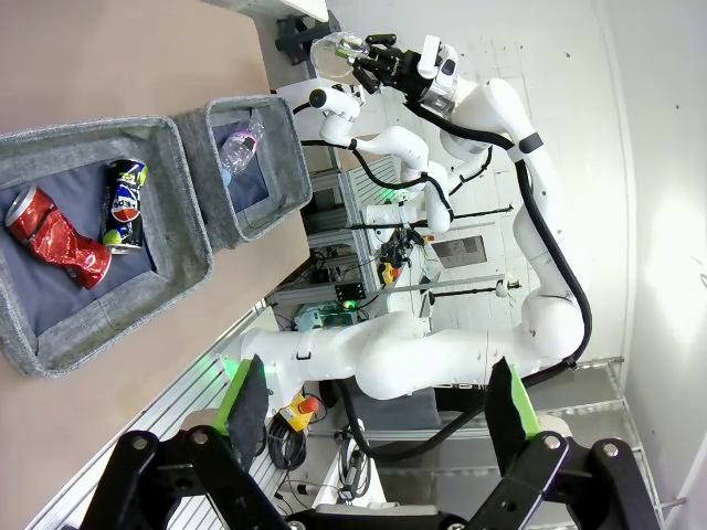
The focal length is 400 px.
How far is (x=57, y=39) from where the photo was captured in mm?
336

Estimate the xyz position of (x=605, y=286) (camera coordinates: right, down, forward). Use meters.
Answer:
(2.420, 0.158, 3.416)

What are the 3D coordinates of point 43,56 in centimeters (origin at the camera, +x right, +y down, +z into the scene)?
(-37.5, -25.5, 32.1)

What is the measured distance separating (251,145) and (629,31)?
3481mm

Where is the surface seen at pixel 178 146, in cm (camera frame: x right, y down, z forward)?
(-22.6, -15.7, 45.8)

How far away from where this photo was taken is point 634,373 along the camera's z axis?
318.6 cm

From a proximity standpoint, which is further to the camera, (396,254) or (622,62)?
(622,62)

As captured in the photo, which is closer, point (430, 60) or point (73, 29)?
point (73, 29)

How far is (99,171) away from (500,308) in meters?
3.756

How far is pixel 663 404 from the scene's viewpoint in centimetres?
255.3

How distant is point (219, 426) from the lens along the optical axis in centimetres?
10.4

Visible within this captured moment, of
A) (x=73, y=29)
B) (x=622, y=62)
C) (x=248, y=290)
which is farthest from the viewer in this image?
(x=622, y=62)

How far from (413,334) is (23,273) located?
66.4 cm

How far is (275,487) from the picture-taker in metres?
0.921

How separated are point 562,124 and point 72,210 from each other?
365.2 cm

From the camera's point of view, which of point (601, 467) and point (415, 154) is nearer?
point (601, 467)

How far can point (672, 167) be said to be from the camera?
2.288 metres

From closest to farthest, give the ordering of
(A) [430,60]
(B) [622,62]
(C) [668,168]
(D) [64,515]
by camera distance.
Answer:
(D) [64,515], (A) [430,60], (C) [668,168], (B) [622,62]

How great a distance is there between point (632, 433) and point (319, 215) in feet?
11.486

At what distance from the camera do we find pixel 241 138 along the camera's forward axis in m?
0.648

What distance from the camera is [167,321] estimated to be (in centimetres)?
51.7

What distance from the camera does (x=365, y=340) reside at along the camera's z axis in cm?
81.2

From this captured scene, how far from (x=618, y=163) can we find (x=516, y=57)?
1.321 metres
